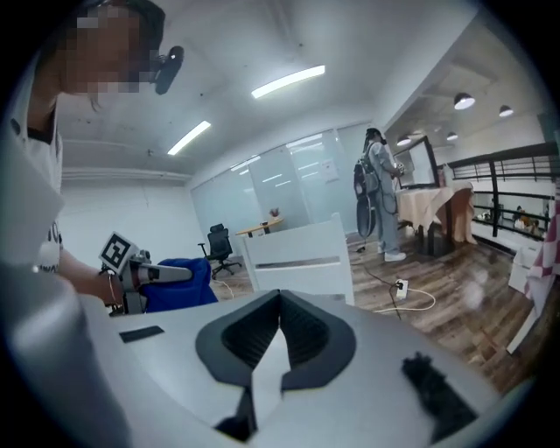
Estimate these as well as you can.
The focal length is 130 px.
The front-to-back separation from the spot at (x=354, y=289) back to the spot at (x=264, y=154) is 1.8 meters.
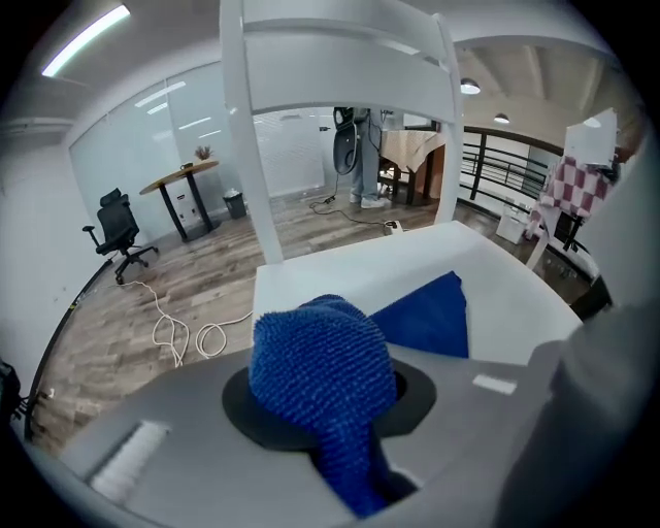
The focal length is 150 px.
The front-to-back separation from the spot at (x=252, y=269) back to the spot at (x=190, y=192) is 0.8 meters.
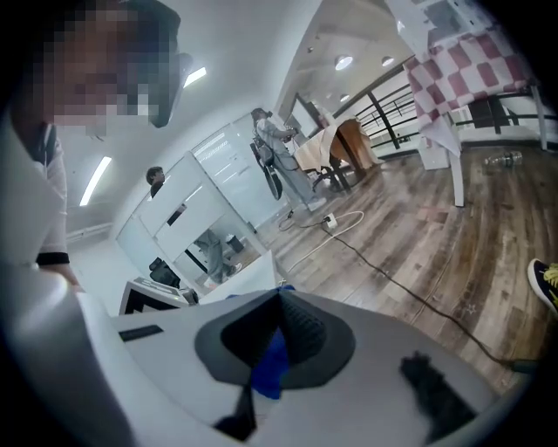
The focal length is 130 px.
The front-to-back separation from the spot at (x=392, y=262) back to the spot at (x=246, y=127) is 2.1 meters.
